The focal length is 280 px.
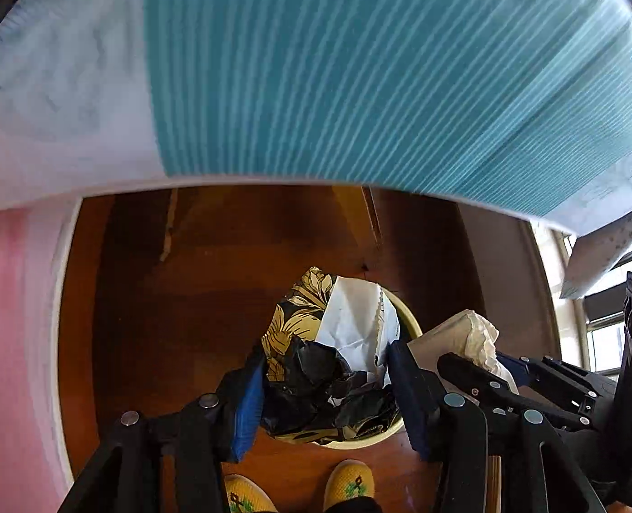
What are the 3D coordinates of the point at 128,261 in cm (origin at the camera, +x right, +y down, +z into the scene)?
(-45.2, 0.2, 56.6)

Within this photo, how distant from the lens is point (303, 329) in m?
0.097

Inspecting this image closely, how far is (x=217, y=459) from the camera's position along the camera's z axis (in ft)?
0.166

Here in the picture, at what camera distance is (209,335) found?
560 millimetres

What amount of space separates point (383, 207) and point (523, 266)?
0.423m

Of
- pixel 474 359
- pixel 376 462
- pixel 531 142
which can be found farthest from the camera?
pixel 376 462

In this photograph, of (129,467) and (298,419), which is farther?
(298,419)

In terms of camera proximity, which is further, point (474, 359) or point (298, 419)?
point (474, 359)

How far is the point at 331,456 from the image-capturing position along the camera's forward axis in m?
0.512

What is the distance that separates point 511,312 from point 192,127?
0.737 meters

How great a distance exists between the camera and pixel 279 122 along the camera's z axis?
83 millimetres

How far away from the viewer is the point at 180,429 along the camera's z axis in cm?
5.6

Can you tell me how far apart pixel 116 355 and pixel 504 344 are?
956 mm

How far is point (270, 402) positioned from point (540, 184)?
0.576ft

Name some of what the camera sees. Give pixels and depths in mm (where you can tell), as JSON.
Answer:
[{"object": "cream-rimmed trash bin", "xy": [409, 322], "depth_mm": 394}, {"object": "tissue", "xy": [468, 336], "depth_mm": 134}, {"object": "dark wooden floor", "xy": [182, 309], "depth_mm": 565}, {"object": "pink cover", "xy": [0, 331]}]

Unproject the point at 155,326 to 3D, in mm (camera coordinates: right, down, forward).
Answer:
(-358, 148, 536)

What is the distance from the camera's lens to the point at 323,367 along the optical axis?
3.58 inches

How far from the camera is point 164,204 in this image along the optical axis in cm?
63.9
